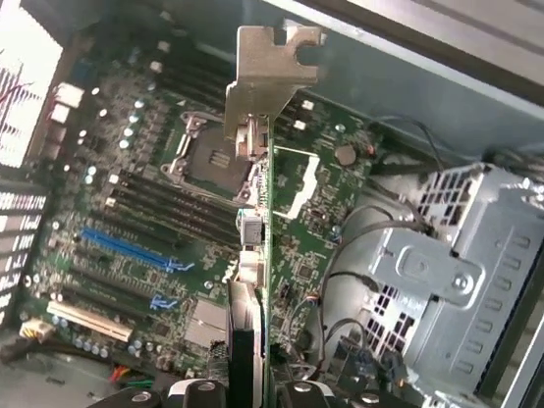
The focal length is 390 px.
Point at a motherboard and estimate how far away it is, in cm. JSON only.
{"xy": [135, 264], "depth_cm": 39.1}
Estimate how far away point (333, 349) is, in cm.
38.9
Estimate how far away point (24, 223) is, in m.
0.352
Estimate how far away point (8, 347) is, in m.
0.346
